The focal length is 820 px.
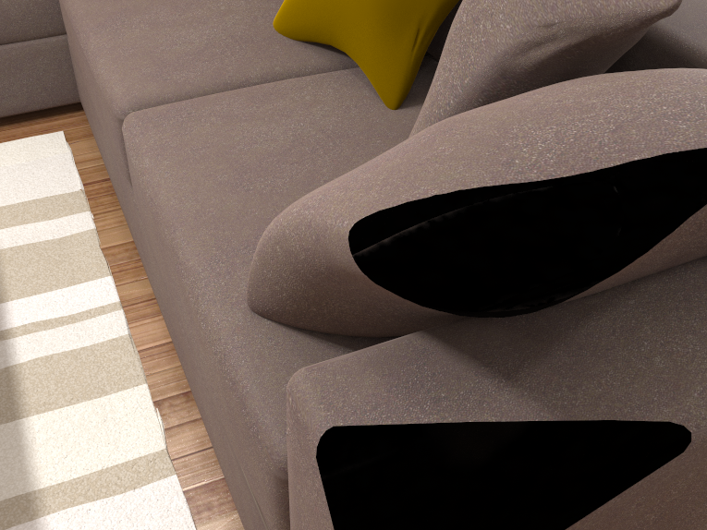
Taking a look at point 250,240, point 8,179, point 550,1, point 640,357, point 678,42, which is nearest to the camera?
point 640,357

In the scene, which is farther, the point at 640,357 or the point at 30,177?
the point at 30,177

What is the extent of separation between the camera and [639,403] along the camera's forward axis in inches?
35.6

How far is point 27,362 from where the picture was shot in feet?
6.31

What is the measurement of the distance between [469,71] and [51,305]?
1300 millimetres

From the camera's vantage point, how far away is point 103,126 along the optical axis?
6.89 ft

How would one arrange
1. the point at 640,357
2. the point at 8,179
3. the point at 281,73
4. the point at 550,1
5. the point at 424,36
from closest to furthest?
1. the point at 640,357
2. the point at 550,1
3. the point at 424,36
4. the point at 281,73
5. the point at 8,179

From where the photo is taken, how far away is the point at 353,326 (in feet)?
3.85

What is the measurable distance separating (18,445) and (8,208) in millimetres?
909

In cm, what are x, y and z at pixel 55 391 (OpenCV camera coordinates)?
(-69, 29, 187)

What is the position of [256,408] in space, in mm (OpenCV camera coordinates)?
(-138, 204, 1164)

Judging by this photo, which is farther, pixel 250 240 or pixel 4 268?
pixel 4 268

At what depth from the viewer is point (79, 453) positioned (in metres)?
1.74

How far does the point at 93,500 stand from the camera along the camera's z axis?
165 cm

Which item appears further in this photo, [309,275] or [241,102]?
[241,102]

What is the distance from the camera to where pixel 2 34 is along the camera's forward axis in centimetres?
253

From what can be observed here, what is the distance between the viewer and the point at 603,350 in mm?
963

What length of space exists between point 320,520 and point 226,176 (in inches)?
32.0

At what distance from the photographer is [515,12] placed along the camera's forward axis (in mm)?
1270

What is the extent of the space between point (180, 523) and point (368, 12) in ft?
3.67

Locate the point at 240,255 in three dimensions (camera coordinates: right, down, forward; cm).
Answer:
(-19, -2, 139)

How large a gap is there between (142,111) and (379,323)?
3.00ft

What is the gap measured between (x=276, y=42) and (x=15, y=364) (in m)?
1.00
